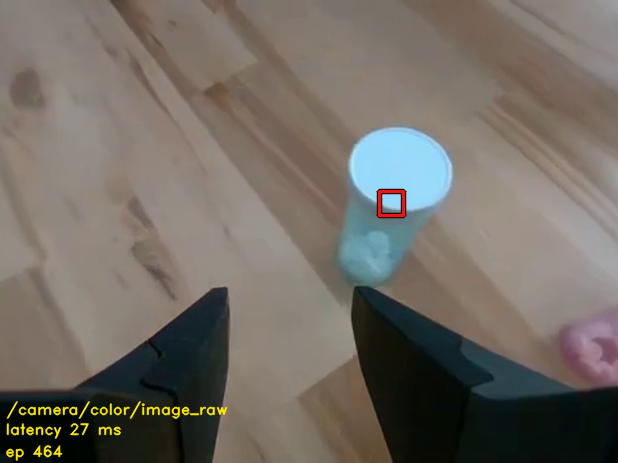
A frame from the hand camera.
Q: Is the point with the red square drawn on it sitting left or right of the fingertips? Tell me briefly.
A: Hmm, right.
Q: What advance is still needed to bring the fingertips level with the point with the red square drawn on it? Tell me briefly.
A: Around 6 millimetres forward.
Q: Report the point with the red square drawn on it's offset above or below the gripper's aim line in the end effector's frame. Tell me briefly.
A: Offset is 25 millimetres up.
